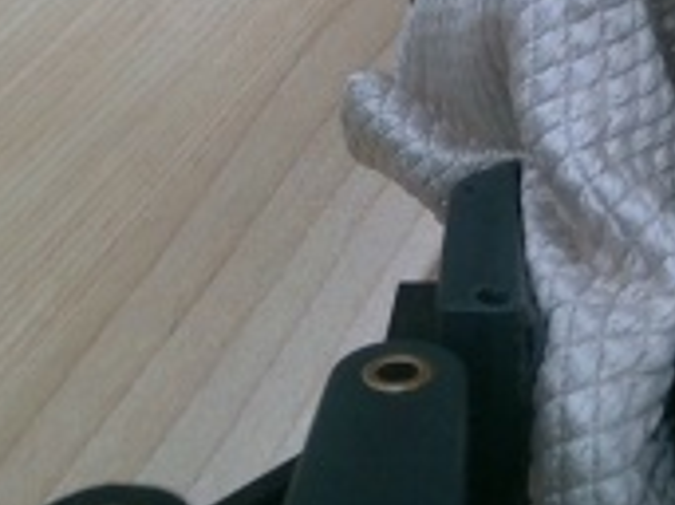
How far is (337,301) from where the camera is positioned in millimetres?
157

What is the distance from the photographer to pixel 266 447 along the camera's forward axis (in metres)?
0.150

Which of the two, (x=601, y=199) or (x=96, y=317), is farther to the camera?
(x=96, y=317)

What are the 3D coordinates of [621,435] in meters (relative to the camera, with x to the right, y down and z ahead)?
(0.026, 0.017, 0.076)

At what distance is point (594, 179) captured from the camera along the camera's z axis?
0.083 m

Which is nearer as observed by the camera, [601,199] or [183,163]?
[601,199]

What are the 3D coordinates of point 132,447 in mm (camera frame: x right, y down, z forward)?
(-33, 32, 154)

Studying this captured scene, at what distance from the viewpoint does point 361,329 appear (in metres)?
0.155

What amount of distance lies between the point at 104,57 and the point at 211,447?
8.8cm

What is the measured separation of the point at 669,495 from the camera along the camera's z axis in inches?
3.08

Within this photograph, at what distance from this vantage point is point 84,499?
0.069 metres

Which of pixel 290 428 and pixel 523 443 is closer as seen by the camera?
pixel 523 443

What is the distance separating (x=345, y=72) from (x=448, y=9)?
79 millimetres

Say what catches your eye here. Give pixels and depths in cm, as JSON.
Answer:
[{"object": "cloth", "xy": [649, 171], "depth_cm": 8.5}]

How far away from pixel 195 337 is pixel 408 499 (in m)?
0.105

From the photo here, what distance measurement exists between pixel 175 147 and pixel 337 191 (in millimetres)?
35

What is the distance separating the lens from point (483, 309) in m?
0.075

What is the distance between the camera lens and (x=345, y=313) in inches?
6.15
